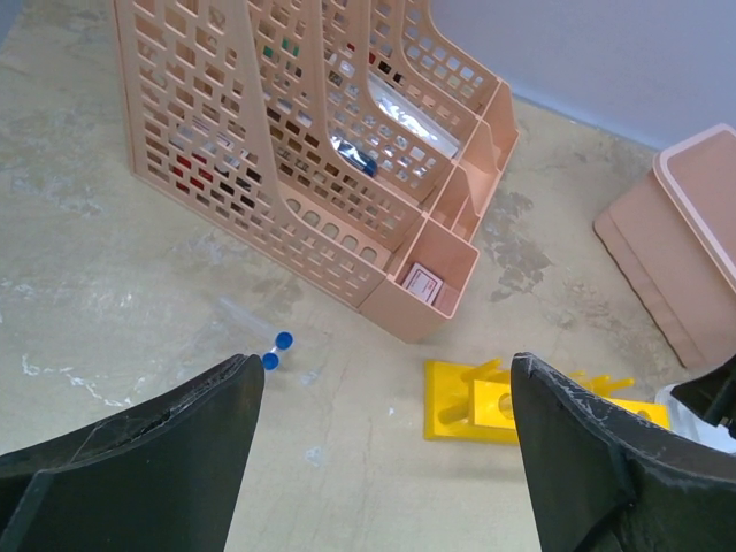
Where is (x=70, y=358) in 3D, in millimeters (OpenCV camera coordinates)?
(-235, 65, 410)

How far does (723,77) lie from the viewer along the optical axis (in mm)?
687

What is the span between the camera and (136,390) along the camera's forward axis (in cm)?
41.6

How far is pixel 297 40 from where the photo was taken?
0.375m

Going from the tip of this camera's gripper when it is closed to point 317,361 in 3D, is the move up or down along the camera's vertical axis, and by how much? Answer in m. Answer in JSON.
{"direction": "down", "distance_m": 0.055}

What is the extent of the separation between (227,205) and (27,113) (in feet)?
0.664

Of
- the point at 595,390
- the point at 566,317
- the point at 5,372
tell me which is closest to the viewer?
the point at 5,372

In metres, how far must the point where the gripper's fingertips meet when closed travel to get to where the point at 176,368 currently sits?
0.333

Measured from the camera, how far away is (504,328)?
0.559 m

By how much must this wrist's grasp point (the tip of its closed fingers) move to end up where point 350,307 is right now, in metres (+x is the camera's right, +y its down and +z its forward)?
(-0.022, 0.006, 0.357)

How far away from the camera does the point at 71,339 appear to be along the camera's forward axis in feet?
1.361

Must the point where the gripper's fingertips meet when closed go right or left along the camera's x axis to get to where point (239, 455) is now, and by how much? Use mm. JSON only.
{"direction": "left", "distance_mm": 38}

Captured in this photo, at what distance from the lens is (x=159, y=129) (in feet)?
1.341

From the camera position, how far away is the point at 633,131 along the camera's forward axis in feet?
2.633

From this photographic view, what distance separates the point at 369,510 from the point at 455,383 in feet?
0.470

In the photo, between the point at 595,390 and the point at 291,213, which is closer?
the point at 291,213

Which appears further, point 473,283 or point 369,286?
point 473,283

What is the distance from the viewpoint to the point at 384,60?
0.546m

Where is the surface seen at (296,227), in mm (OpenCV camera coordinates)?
(-60, -42, 429)

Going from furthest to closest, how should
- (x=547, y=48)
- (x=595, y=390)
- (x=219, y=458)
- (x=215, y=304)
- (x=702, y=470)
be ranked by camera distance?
1. (x=547, y=48)
2. (x=595, y=390)
3. (x=215, y=304)
4. (x=219, y=458)
5. (x=702, y=470)

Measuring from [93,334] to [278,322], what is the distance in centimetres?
15.0

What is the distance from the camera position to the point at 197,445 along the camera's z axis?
104 mm

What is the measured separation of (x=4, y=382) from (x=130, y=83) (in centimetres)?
24.1

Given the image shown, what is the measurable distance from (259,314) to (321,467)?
0.150m

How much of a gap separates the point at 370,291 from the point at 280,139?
16.9cm

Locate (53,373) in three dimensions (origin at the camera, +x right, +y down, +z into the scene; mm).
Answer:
(-243, 76, 402)

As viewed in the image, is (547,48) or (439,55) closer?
(439,55)
